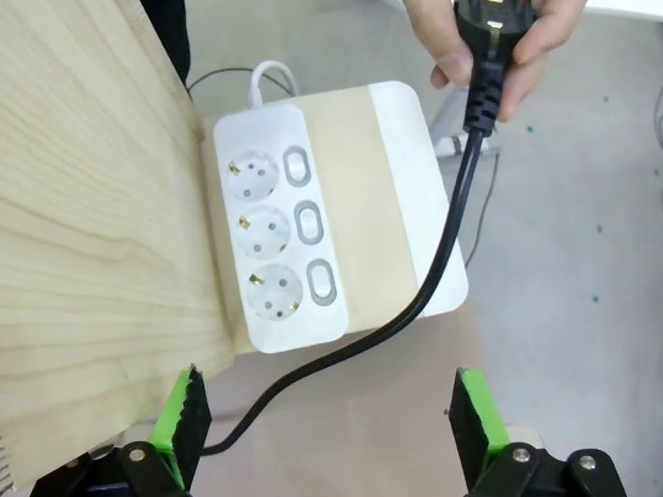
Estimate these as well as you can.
the point at (x=22, y=228) distance from the point at (x=346, y=273) (centimeters): 26.3
extra camera distance the point at (x=279, y=456) compared to the point at (x=22, y=228) (centimeters): 27.4
distance from the point at (x=259, y=174) to the point at (x=447, y=389) (centimeters): 24.3
